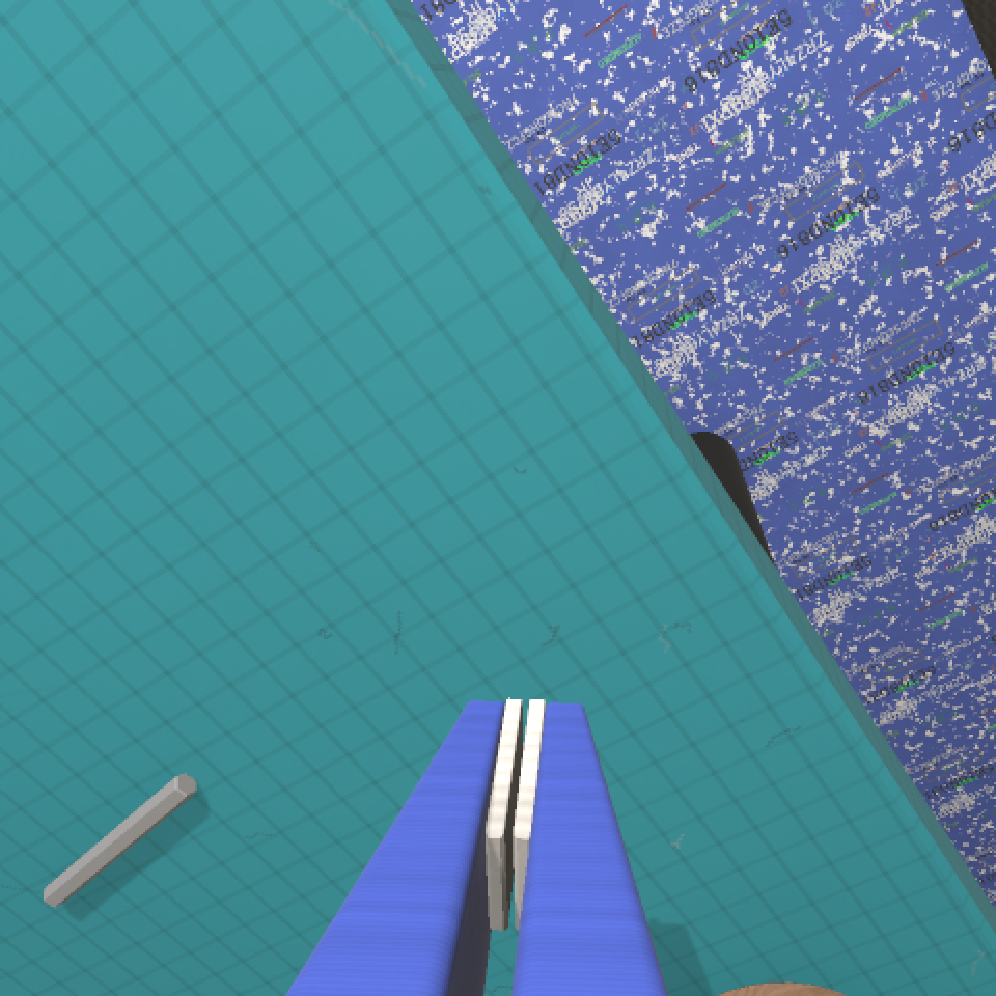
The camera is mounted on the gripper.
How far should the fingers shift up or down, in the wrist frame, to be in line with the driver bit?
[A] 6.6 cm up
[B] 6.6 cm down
[B] 6.6 cm down
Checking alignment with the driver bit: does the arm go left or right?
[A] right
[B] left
[B] left
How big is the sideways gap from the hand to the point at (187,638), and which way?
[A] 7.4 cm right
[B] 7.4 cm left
[B] 7.4 cm left
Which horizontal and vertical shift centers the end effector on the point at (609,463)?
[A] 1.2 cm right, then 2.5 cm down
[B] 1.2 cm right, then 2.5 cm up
[B] 1.2 cm right, then 2.5 cm up
